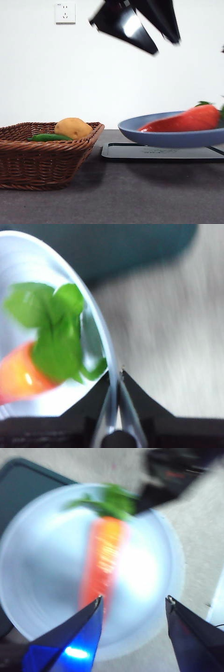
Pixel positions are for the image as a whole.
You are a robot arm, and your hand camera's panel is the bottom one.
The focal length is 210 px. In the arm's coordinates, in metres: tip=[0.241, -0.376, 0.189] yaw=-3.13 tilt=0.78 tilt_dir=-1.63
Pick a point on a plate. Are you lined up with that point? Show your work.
Plate: at (29, 541)
Where the gripper would land if lowered vertically: (126, 630)
Gap right in the image ≈ -0.133 m
Gap up in the image ≈ 0.110 m
Image right, in the arm's axes = (cos(yaw), sin(yaw)) = (cos(-3.13), sin(-3.13)) = (-1.000, -0.012)
Image up, in the arm's axes = (-sin(yaw), cos(yaw)) = (0.012, -1.000)
Move = gap right · image right + gap up · image up = -0.133 · (-1.000, -0.012) + 0.110 · (0.012, -1.000) = (0.134, -0.108) m
Target = tip + move = (0.241, -0.376) + (0.134, -0.108) = (0.375, -0.484) m
Distance to move = √(0.134² + (-0.108)²) = 0.172 m
Lined up (within 0.02 m)? 0.172 ≥ 0.02, so no
